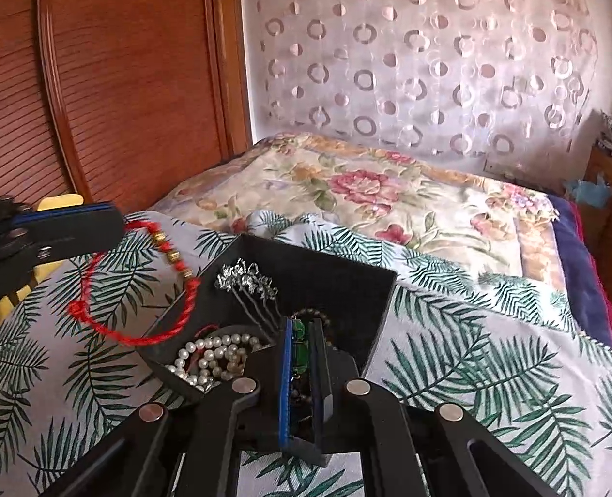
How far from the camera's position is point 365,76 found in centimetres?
166.8

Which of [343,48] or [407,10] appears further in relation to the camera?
[343,48]

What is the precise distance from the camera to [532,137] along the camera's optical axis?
1365mm

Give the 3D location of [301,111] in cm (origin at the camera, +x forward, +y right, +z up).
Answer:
(199.6, -3.0, 99.2)

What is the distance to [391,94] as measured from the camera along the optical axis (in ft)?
5.464

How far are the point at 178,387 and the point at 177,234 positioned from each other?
0.225m

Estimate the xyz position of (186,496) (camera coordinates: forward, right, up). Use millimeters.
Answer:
(39, -23, -47)

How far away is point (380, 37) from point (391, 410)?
1.987 metres

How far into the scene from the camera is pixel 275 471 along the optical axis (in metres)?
0.144

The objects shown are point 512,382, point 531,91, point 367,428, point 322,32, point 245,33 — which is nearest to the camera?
point 367,428

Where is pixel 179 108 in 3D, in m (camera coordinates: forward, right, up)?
(0.984, -0.481, 0.540)

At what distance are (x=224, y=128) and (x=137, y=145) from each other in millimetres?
480

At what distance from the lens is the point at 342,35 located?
5.058 ft

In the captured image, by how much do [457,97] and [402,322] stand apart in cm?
181.2

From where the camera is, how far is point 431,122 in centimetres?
166.5

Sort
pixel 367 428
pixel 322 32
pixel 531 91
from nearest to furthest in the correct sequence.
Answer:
pixel 367 428, pixel 531 91, pixel 322 32

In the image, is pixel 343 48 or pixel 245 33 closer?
pixel 343 48

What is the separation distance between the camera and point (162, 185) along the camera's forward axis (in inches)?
40.34

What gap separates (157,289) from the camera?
27.3cm

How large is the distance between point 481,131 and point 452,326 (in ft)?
5.994

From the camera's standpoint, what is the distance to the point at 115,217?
10.8 centimetres

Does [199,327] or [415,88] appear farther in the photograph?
[415,88]

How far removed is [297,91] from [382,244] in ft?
5.414
